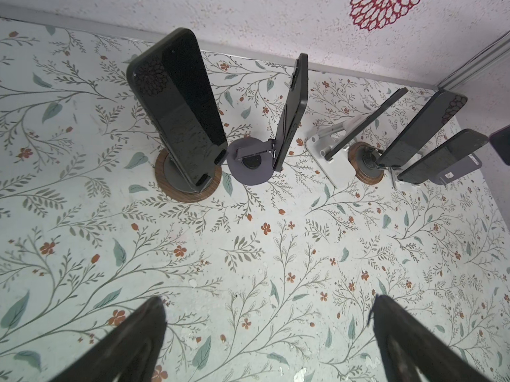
Operator: Suppose the right side of the image were blacked out. Would the part of the white stand located at column 338, row 169 be hidden?
A. yes
B. no
Robot: A
Operator: Cropping away the half of the image without the part of the white stand located at column 338, row 169, which half would be kept, left or right?
A. right
B. left
Robot: A
Operator: Would the left arm have the shorter reach to the black phone located at column 166, row 74, if arms stood at the photo's left and right edges?
A. no
B. yes
Robot: B
